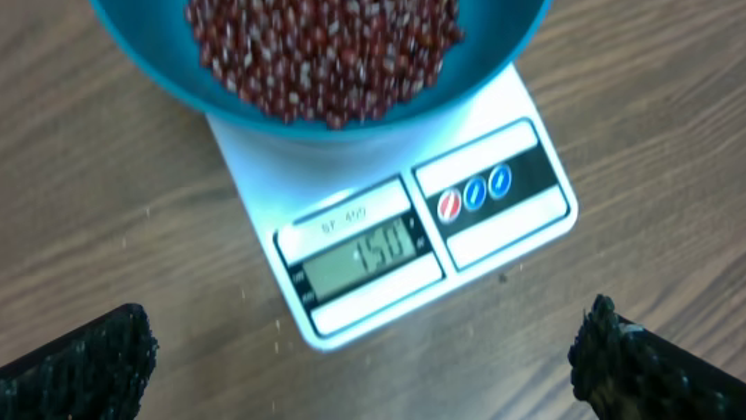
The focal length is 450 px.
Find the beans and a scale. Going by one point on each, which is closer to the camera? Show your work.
Beans: pixel (323, 17), depth ≈ 18.8 cm
Scale: pixel (490, 221), depth ≈ 22.4 cm
Comparison: 18.8 < 22.4
Answer: beans
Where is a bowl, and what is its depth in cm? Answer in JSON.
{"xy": [136, 17], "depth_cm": 16.2}
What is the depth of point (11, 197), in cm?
22.6
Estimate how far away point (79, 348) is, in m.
0.073
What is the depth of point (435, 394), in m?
0.224
